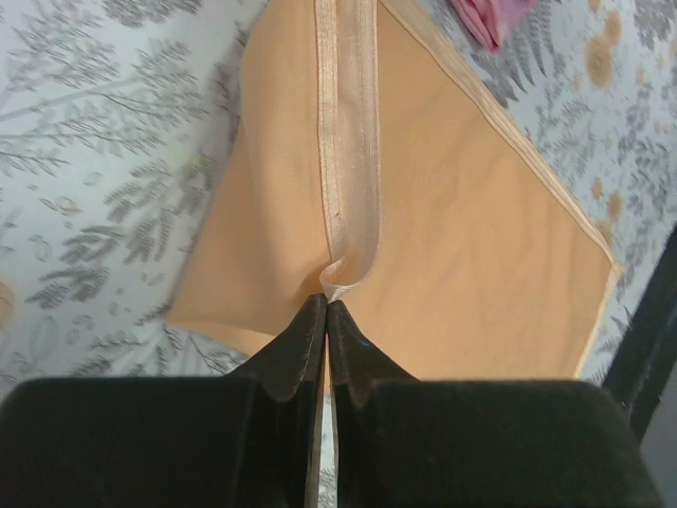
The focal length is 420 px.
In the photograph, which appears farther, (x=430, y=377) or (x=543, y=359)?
(x=543, y=359)

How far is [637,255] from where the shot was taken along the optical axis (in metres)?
0.45

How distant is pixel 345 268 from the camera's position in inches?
6.59

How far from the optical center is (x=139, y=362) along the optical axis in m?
0.21

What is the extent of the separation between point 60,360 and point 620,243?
49.5cm

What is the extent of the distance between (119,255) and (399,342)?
0.595 ft

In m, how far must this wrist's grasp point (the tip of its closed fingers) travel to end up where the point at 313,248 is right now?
0.03

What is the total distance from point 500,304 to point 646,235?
251 mm

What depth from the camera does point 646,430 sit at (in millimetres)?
487

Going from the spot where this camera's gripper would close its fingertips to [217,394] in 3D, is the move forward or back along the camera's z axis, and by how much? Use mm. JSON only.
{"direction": "back", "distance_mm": 116}

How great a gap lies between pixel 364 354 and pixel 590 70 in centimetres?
42.1

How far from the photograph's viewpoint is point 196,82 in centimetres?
21.4

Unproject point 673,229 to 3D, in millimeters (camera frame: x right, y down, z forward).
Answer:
(406, -34, 485)

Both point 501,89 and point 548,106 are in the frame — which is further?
point 548,106

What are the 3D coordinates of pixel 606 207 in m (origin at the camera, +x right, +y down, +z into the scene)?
(0.277, -0.050, 0.412)

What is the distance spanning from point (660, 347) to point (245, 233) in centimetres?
53.3

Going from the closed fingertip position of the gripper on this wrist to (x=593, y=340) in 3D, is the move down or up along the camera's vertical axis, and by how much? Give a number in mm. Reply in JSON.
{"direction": "down", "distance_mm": 66}

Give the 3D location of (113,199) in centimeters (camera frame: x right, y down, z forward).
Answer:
(-10.5, -2.8, 20.0)

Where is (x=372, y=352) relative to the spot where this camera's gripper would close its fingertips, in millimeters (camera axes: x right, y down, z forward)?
(11, 3, -56)

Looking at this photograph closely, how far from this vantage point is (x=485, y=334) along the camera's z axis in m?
0.33

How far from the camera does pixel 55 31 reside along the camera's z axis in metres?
0.18

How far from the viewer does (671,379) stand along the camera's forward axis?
51.0cm

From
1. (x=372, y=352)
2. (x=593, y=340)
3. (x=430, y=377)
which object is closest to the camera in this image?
(x=372, y=352)

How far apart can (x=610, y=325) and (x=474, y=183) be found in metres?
0.26

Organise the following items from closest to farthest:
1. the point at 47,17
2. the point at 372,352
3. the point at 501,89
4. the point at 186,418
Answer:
the point at 186,418 < the point at 372,352 < the point at 47,17 < the point at 501,89

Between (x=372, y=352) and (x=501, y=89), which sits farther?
(x=501, y=89)

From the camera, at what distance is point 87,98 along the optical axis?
7.52 inches
